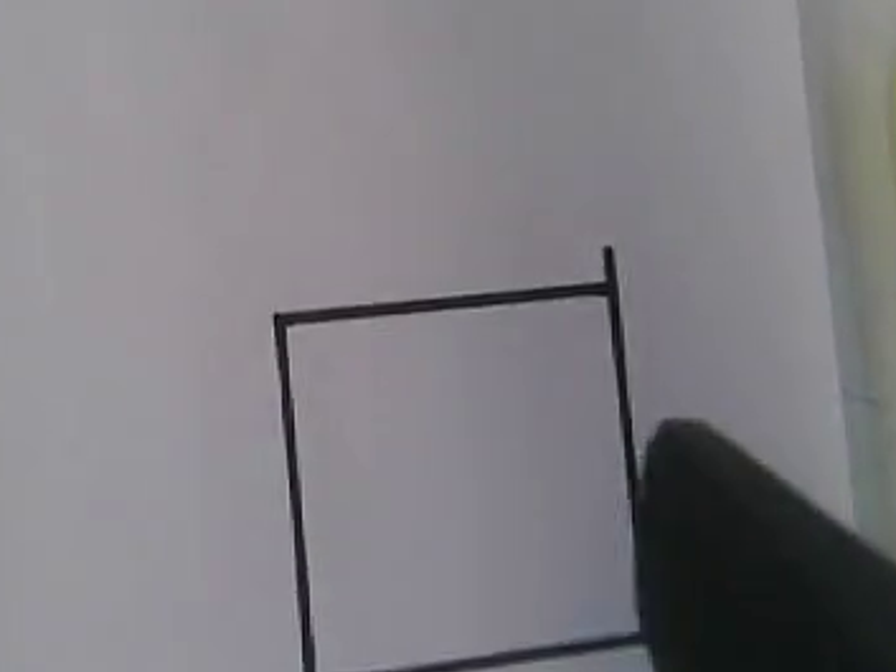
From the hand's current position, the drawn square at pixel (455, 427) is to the right.
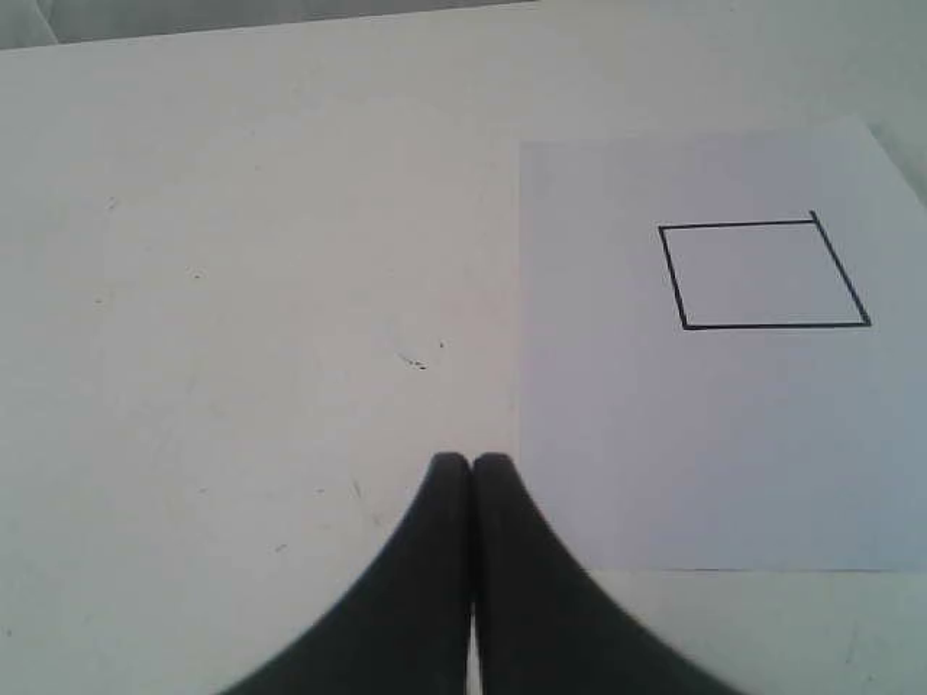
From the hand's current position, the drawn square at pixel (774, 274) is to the right.
